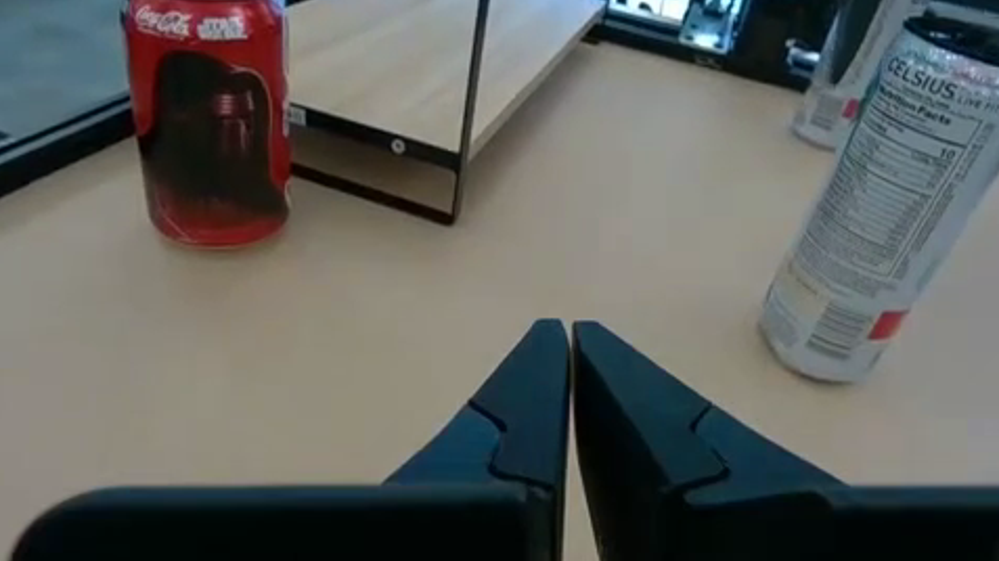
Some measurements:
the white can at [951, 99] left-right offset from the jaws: 15 centimeters right
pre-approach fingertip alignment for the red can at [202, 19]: 13 centimeters left and 4 centimeters up
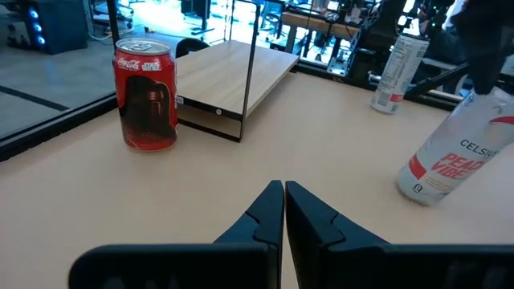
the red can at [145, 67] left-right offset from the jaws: 12 centimeters left
